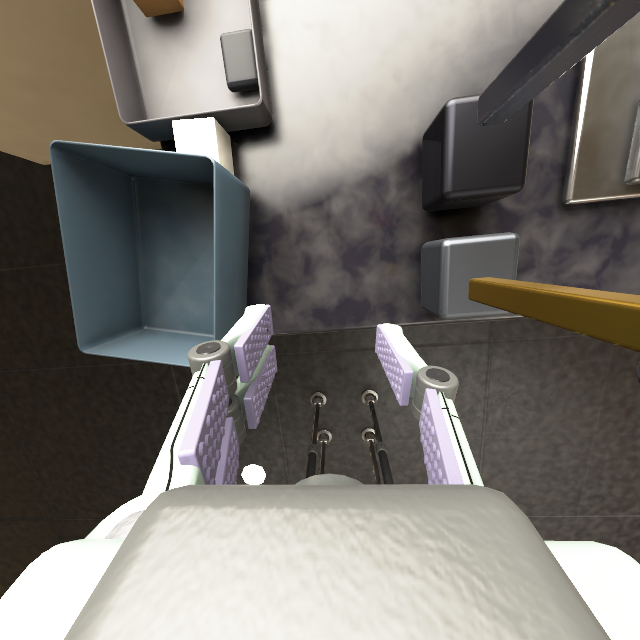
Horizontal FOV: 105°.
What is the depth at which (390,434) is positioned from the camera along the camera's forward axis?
4.832 feet

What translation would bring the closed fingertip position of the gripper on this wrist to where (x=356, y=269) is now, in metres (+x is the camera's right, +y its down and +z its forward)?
(0.053, -0.095, 0.243)

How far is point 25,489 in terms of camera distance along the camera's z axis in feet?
5.807

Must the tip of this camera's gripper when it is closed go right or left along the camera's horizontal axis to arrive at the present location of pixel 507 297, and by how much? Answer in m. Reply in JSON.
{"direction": "right", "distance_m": 0.130}

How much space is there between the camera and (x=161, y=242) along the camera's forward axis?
38.0cm

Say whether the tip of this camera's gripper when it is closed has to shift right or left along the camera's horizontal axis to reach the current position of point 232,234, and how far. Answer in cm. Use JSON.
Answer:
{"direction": "left", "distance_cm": 11.4}

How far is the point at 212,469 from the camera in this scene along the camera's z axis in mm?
63

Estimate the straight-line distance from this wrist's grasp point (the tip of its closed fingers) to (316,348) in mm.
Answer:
1245

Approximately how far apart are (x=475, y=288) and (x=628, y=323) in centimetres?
11.5

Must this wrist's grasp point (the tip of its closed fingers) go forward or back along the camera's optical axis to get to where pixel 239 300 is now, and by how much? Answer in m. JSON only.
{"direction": "forward", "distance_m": 0.229}

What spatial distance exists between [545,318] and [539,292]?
16 millimetres

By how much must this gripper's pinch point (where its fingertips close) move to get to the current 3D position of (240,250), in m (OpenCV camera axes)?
(-0.114, -0.115, 0.210)

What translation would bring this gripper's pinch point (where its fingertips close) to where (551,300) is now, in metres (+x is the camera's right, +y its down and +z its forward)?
(0.127, -0.029, 0.006)

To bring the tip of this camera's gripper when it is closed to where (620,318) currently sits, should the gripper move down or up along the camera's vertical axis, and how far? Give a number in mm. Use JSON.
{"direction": "up", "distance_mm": 18}

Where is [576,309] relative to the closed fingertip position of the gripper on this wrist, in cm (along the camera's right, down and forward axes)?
(12.7, -2.3, -0.8)

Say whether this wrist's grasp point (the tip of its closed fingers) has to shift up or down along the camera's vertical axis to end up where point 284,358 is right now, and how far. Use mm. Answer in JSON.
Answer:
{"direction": "down", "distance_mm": 202}

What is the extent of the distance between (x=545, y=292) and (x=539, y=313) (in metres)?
0.013

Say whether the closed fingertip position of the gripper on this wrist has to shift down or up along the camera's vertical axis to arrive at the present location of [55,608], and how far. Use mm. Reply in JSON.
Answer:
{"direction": "down", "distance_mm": 16}

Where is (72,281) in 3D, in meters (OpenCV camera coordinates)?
(-0.297, -0.046, 0.294)

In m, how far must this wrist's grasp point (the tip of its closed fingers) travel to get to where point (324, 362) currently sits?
1.274
